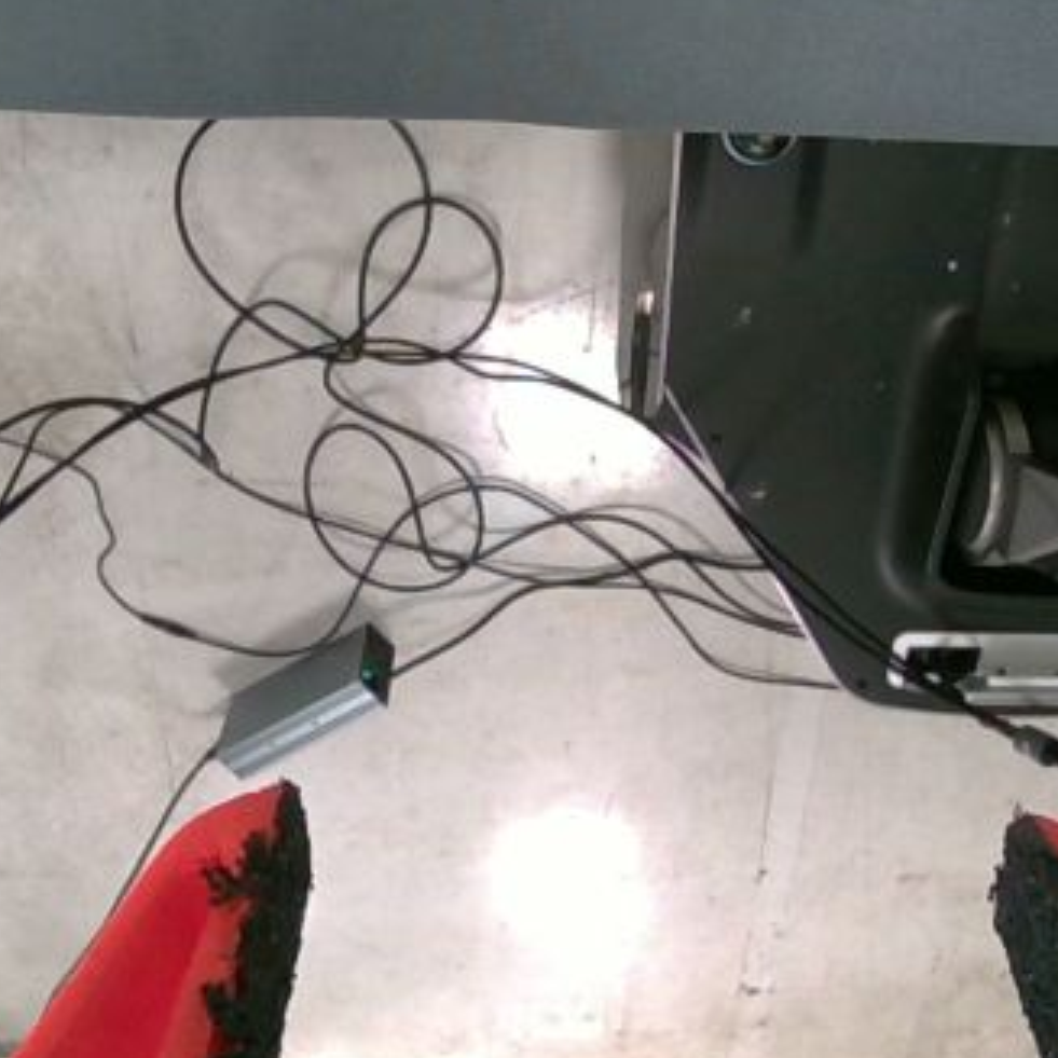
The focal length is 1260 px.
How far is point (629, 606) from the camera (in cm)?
139.6
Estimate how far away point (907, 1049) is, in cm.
190.0
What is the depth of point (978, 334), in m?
0.901
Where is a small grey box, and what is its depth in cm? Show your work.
Pixel: (302, 703)
Endpoints: (214, 750), (392, 652)
Size in the image = sqrt((392 - 214)**2 + (750 - 652)**2) = 203 px
Physical size ~ 22.6 cm
Depth = focal length * physical size / size in the image = 1260 * 22.6 / 203 = 140.3 cm
